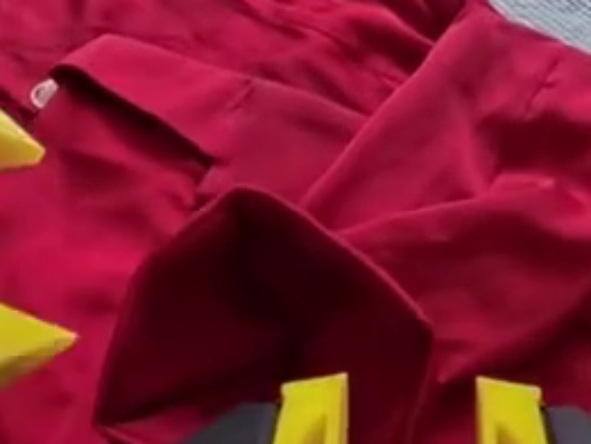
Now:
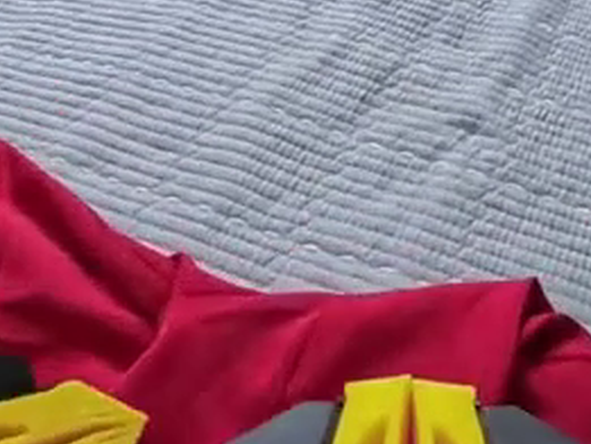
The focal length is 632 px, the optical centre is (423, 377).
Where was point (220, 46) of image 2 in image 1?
out of view
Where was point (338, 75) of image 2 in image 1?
out of view
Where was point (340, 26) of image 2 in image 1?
out of view
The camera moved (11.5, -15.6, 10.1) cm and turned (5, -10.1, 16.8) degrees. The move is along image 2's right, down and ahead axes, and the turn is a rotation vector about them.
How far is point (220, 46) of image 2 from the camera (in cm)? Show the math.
In image 1: out of view, so can't triangulate
Depth ~ 32.1 cm
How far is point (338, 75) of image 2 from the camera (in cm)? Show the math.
In image 1: out of view, so can't triangulate
Depth ~ 31.5 cm
